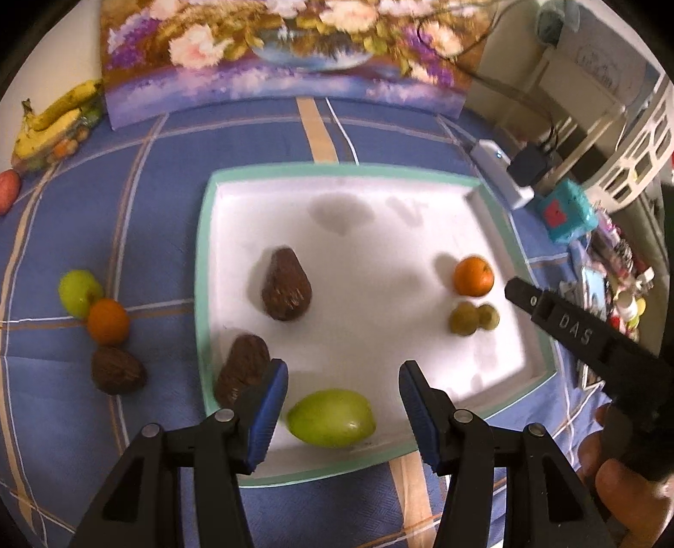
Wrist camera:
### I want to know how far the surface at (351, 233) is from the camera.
22.5 cm

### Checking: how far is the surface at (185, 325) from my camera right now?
16.6 cm

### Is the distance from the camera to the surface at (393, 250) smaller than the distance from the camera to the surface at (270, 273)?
no

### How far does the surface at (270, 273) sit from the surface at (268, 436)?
11.1 cm

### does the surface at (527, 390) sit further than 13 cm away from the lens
yes

